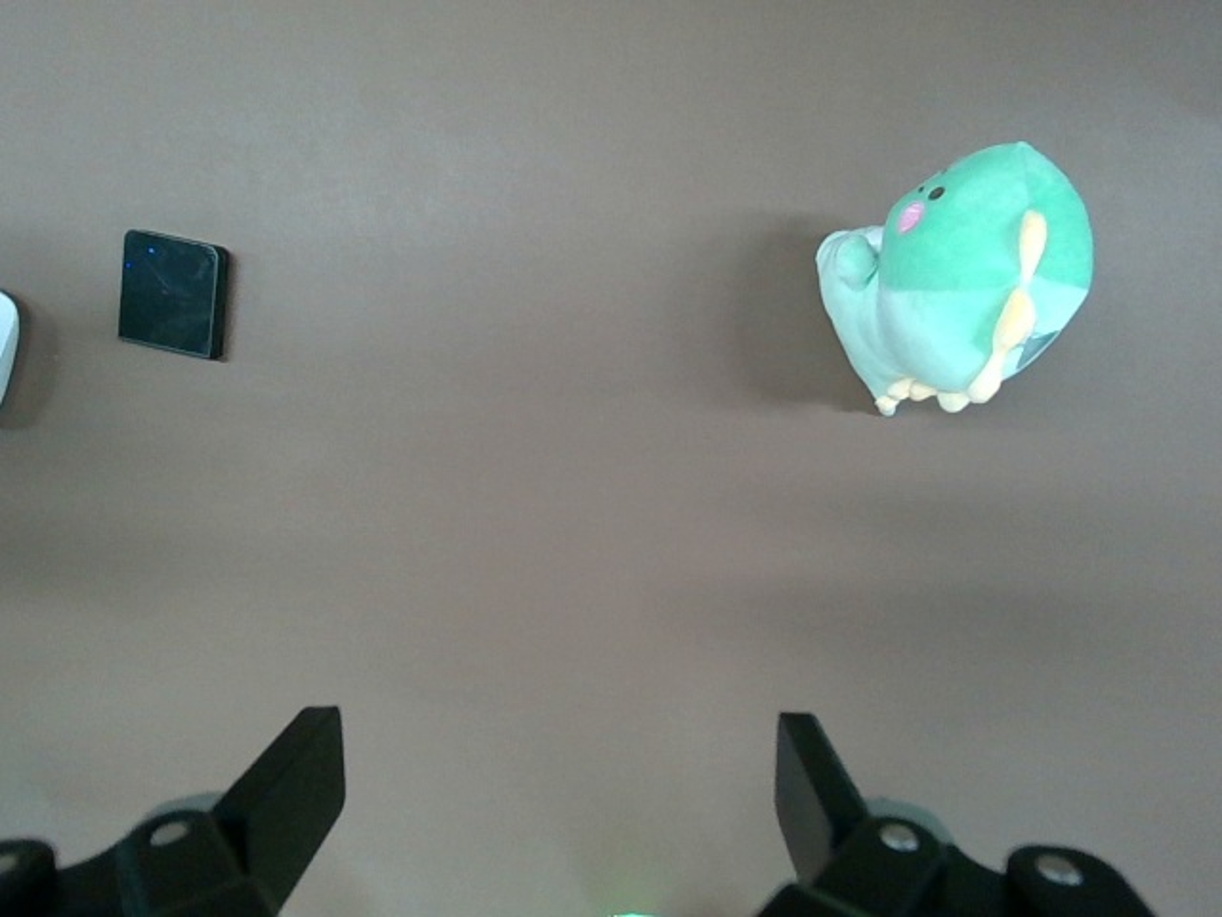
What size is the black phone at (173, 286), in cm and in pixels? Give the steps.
True size ~ 8.0 cm
Edge pixels: (169, 348), (177, 239)
Size in the image = sqrt((177 - 169)**2 + (348 - 239)**2) = 109 px
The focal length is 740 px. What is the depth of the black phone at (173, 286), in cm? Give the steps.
Depth = focal length * true size / size in the image = 740 * 8.0 / 109 = 54.3 cm
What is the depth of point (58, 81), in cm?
53.3
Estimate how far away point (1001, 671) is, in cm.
58.3
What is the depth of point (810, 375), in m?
0.550
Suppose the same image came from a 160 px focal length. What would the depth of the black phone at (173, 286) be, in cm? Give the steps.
Depth = focal length * true size / size in the image = 160 * 8.0 / 109 = 11.7 cm
